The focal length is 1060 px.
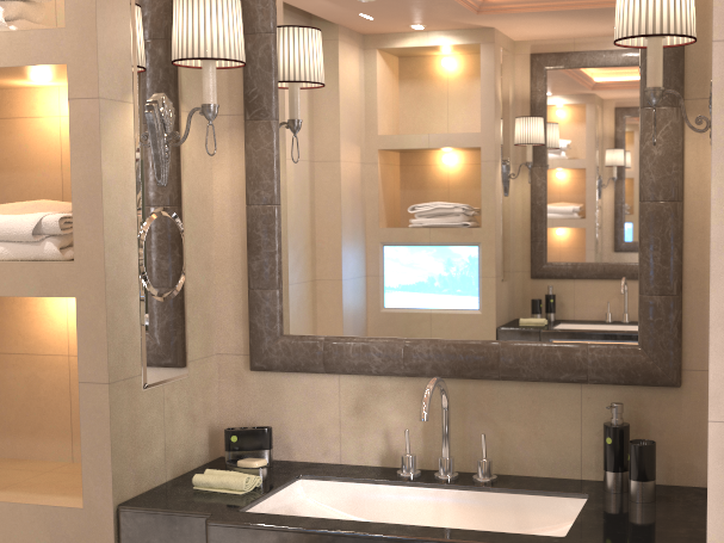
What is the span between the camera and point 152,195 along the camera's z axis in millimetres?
2604

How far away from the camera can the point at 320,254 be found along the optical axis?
2768 mm

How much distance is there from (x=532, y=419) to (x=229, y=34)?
118 centimetres

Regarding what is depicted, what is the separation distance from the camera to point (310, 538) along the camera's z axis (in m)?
2.24

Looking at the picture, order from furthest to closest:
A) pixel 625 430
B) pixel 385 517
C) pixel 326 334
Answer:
pixel 326 334
pixel 385 517
pixel 625 430

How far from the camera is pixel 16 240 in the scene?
256 centimetres

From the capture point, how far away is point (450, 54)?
261cm

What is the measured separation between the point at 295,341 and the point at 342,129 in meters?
0.56

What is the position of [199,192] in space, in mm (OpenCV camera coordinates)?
(-421, -205, 2824)

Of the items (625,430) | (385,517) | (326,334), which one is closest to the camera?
(625,430)

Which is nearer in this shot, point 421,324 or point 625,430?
point 625,430

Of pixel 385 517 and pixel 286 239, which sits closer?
pixel 385 517

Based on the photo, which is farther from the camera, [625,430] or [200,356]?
[200,356]

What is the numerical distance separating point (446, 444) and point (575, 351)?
1.30 feet

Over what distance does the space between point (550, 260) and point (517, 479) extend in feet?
1.80

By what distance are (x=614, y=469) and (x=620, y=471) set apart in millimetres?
15

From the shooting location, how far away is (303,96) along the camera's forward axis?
9.04 ft

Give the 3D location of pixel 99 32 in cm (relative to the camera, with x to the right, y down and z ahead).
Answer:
(-58, -53, 242)

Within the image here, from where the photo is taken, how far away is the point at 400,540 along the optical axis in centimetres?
217

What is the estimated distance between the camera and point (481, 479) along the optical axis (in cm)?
256

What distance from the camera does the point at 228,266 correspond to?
2886mm

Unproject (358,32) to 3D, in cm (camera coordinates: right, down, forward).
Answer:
(-1, -60, 269)

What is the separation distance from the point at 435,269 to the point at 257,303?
50cm
